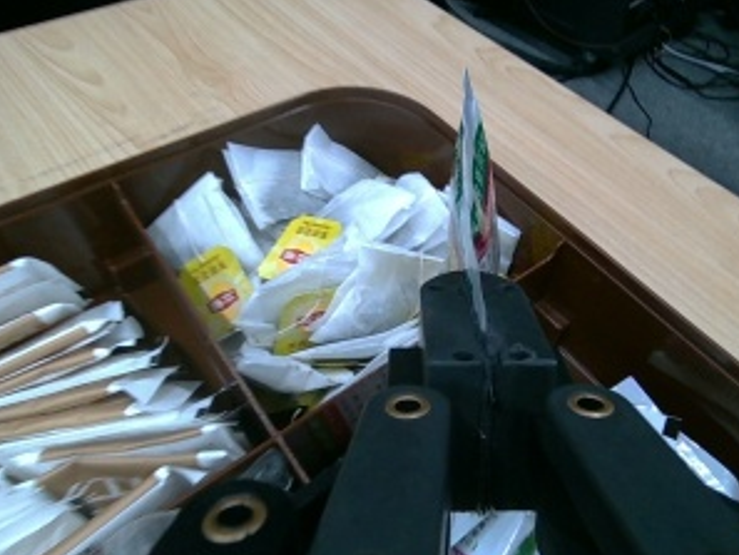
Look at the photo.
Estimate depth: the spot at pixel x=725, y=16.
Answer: about 168.0 cm
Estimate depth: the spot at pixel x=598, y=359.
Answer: about 21.1 cm
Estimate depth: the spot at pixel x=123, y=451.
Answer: about 15.9 cm
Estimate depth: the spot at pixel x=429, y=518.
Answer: about 5.2 cm
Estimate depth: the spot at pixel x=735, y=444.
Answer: about 17.2 cm
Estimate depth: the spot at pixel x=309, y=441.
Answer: about 16.6 cm
